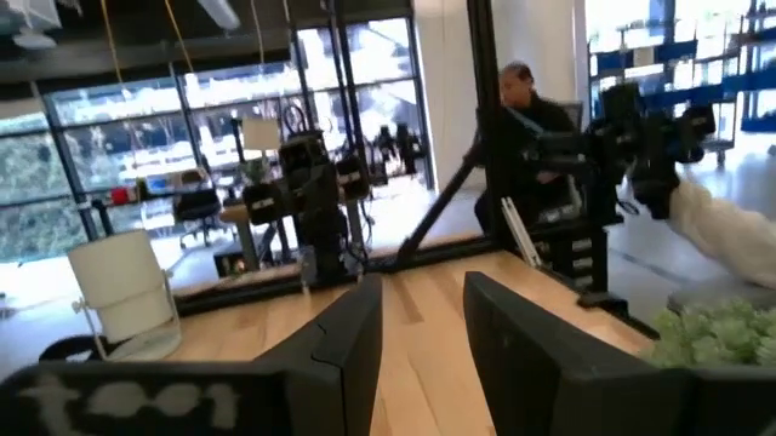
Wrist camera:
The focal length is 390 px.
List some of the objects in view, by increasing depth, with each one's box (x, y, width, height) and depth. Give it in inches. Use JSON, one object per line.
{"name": "green succulent plant", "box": [644, 299, 132, 68], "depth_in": 9.4}
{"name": "black office chair", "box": [541, 102, 42, 120], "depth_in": 35.0}
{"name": "black office chair", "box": [173, 168, 61, 80], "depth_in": 150.8}
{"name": "metal shelving rack", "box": [725, 6, 51, 128], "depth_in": 152.4}
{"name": "metal shelving rack", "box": [588, 16, 156, 149], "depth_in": 155.0}

